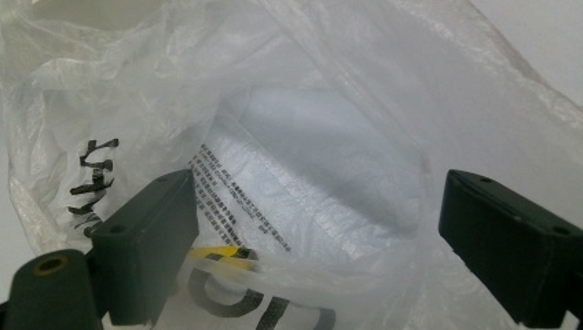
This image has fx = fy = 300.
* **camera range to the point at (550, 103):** 208 millimeters
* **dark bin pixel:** not in the image
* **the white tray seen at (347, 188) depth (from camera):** not in view
